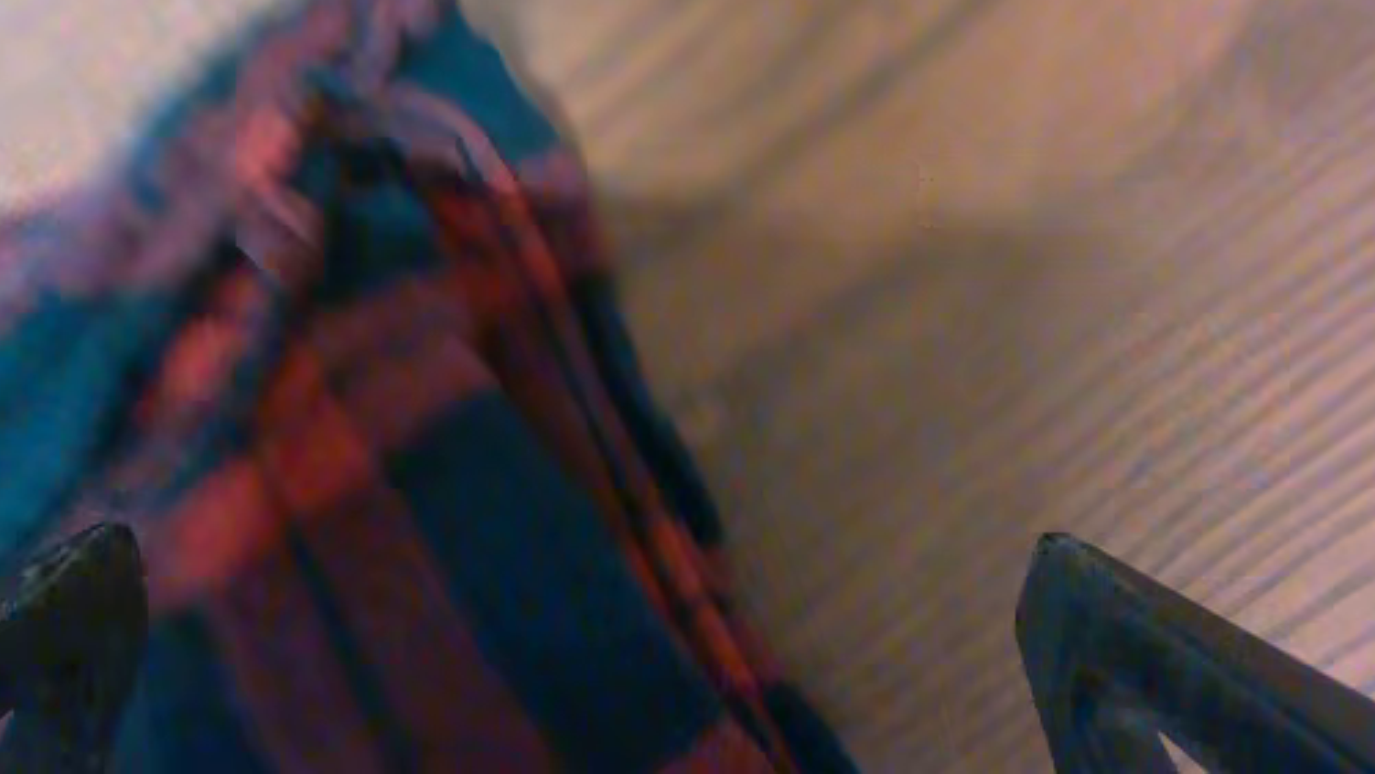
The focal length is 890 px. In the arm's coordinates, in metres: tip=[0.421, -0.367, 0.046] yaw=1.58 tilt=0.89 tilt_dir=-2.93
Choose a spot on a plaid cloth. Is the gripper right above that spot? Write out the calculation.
Plaid cloth: at (259, 470)
Spot straight below the gripper: (594, 609)
Gap right in the image ~ -0.046 m
Gap up in the image ~ 0.018 m
Image right, in the arm's axes = (cos(yaw), sin(yaw)) = (cos(1.58), sin(1.58)) = (-0.009, 1.000)
Image up, in the arm's axes = (-sin(yaw), cos(yaw)) = (-1.000, -0.009)
Move = gap right * image right + gap up * image up = -0.046 * (-0.009, 1.000) + 0.018 * (-1.000, -0.009) = (-0.018, -0.046) m
Goal = tip + move = (0.421, -0.367) + (-0.018, -0.046) = (0.403, -0.413) m
Distance to move = sqrt((-0.018)**2 + (-0.046)**2) = 0.049 m
Lined up (within 0.02 m)? 0.049 >= 0.02, so no
